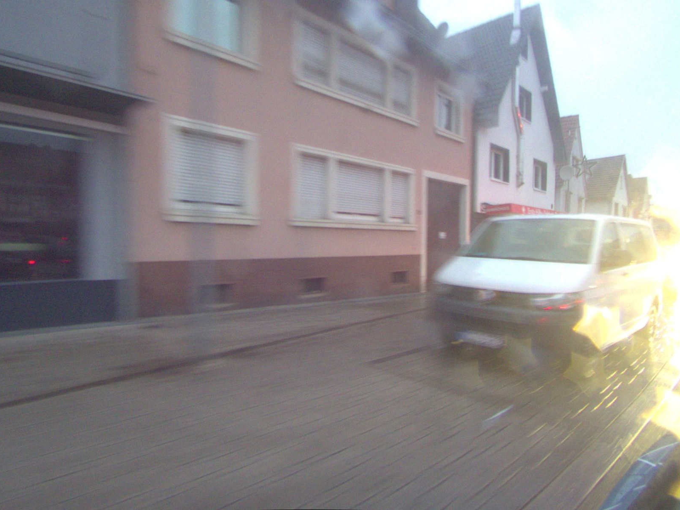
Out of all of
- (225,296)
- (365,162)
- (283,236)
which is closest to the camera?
(225,296)

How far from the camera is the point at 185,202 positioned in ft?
25.0

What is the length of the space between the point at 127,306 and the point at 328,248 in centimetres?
478

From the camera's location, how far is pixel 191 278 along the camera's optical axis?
750cm

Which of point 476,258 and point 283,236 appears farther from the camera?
point 283,236

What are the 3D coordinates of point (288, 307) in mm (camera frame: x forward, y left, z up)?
(8759, 1076, -1054)

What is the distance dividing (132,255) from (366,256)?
19.7 feet

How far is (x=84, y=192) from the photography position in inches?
244

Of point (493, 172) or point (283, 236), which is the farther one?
point (493, 172)

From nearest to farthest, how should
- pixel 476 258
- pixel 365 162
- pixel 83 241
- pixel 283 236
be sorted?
pixel 476 258
pixel 83 241
pixel 283 236
pixel 365 162

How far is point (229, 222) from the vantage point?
26.4 feet

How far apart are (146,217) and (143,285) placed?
110 cm

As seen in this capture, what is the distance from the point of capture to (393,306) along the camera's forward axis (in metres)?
9.69

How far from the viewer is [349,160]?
1066 cm

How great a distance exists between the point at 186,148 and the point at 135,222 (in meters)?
1.69

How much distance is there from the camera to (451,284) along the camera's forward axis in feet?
18.1

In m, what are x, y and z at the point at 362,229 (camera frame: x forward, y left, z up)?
(10.92, -0.57, 0.64)

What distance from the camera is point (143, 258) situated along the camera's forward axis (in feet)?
22.5

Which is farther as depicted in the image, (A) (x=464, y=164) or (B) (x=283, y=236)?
(A) (x=464, y=164)

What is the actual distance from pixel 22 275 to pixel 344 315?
5.19m

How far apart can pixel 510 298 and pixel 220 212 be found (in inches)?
206

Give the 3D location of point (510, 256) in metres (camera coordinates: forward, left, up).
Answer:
(5.44, -2.13, -0.02)

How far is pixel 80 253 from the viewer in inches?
244
